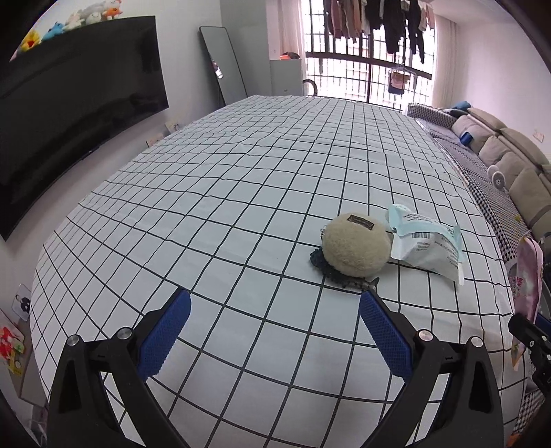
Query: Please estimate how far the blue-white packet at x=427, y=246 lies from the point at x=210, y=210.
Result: 26.2 cm.
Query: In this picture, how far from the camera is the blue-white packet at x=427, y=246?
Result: 16.8 cm.
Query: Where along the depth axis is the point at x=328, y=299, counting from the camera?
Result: 17.8 cm.
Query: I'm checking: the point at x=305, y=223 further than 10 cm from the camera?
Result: Yes.
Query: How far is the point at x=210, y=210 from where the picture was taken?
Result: 27.4 cm.
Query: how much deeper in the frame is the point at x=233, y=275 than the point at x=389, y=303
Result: 3.4 cm.
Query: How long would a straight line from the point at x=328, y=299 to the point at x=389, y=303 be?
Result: 5.9 cm.
